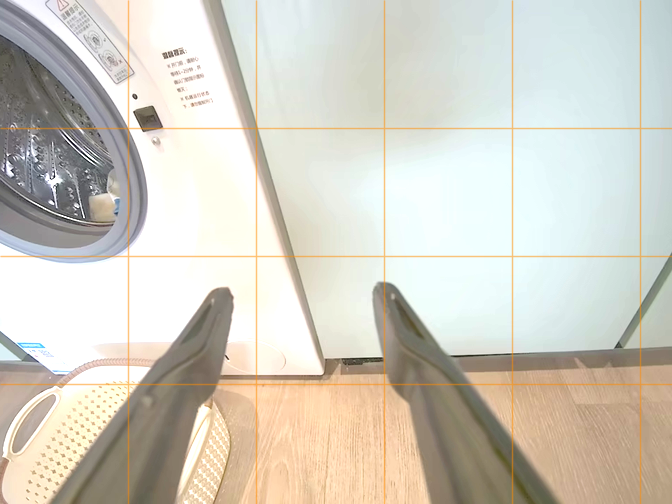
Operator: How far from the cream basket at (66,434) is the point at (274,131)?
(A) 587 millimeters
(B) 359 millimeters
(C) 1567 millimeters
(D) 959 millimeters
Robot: A
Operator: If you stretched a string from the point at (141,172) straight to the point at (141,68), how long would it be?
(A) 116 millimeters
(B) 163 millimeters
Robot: A
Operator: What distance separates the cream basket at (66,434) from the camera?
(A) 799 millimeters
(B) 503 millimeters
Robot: B
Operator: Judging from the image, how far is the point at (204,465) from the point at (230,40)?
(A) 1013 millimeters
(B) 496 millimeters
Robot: B
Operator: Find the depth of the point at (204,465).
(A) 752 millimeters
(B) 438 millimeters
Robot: B
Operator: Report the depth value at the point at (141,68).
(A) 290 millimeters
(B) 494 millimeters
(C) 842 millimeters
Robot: A
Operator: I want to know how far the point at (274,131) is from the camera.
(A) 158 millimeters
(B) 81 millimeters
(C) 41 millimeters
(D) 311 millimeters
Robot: D
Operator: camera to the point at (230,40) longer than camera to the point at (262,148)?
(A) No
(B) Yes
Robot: A
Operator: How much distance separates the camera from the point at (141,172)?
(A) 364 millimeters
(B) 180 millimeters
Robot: A
